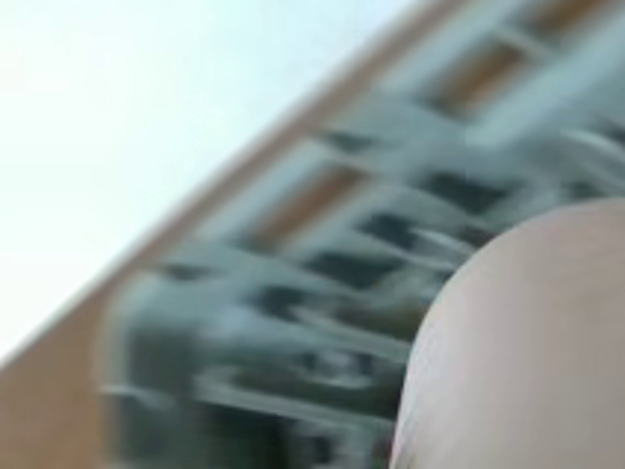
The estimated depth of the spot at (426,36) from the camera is 28.2cm.
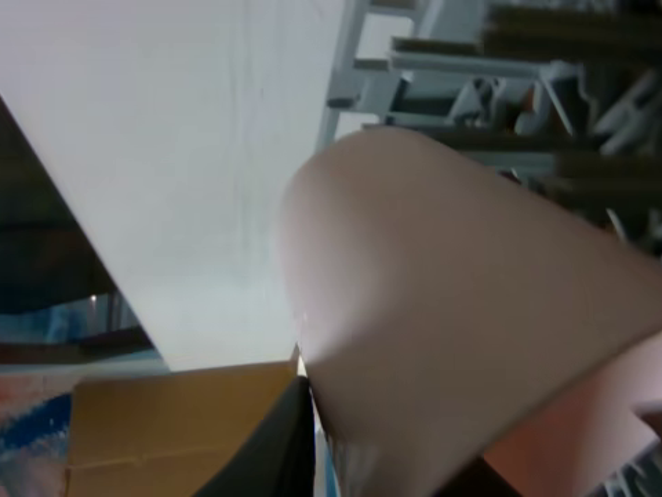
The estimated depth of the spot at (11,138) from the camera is 160.0cm.
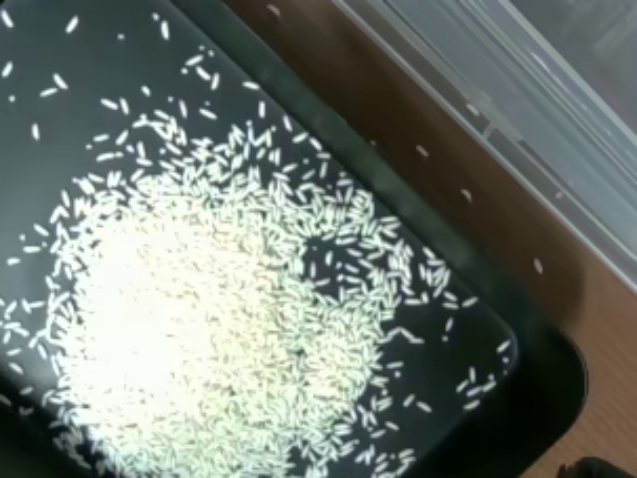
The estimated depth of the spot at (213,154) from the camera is 26.4cm.
